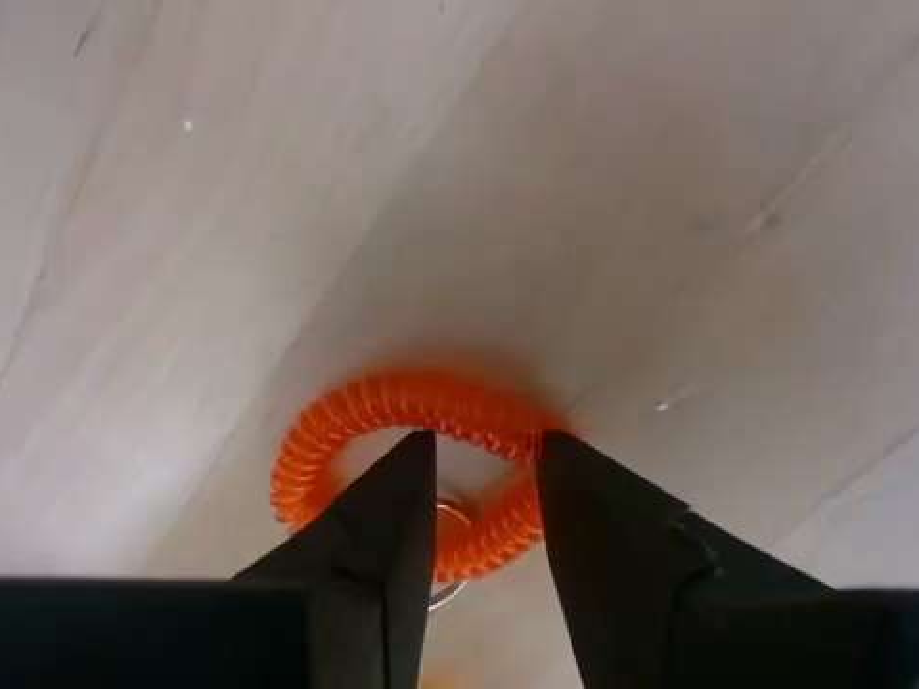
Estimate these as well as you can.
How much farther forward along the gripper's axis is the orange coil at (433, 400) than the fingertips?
0.2 inches
